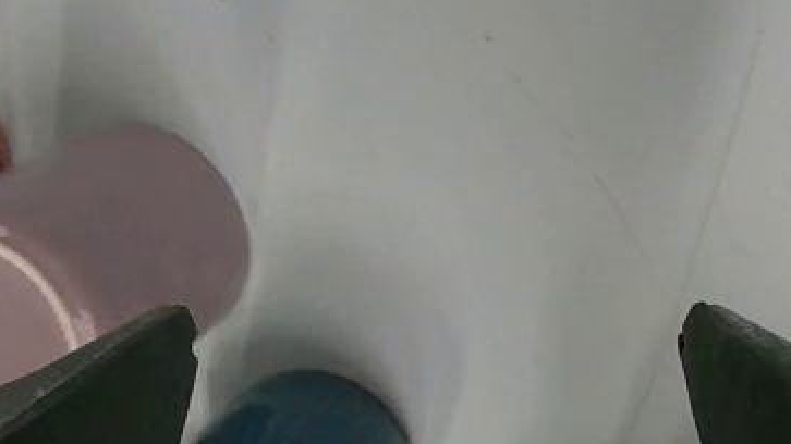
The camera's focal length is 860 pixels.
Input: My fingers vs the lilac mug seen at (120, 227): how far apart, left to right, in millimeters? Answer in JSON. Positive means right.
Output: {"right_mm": -101}
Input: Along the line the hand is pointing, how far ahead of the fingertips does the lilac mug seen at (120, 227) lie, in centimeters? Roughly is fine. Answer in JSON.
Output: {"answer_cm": 9}
